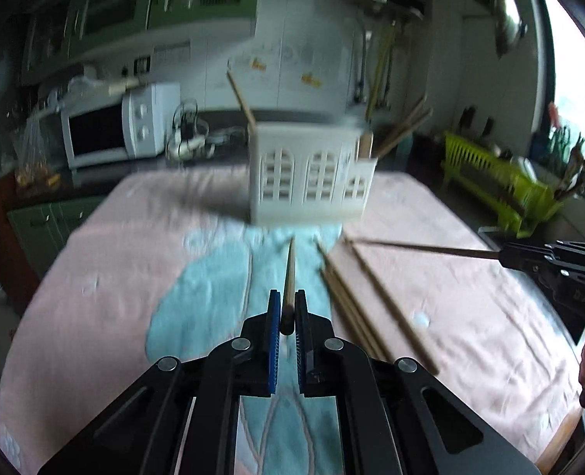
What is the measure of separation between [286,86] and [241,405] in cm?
111.4

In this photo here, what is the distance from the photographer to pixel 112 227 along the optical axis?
1.032 feet

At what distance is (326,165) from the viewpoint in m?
0.317

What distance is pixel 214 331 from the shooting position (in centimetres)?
20.6

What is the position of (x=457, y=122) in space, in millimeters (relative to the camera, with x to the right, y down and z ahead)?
(838, -578, 893)

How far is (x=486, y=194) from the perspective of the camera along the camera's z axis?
55.1 cm

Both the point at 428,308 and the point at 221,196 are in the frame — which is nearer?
the point at 428,308

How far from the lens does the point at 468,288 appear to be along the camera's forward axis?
0.901 feet

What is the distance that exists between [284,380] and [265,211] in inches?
9.13

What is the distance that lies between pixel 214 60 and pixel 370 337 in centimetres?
111.7

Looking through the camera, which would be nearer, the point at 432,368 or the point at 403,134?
the point at 432,368

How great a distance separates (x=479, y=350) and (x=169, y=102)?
3.381ft

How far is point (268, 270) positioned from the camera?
28.1cm

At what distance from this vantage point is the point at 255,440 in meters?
0.128

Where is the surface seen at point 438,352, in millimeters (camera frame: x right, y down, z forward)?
(154, 121, 195)

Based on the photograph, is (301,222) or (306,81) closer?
(301,222)

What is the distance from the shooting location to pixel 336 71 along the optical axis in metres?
0.898

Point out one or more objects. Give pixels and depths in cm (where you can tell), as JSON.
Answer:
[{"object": "lime green dish rack", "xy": [499, 180]}, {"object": "white microwave", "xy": [116, 130], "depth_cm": 57.4}, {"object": "white house-shaped utensil holder", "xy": [310, 180], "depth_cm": 32.6}, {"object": "wooden chopstick", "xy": [289, 273]}, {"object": "towel", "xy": [93, 296], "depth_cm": 20.4}]
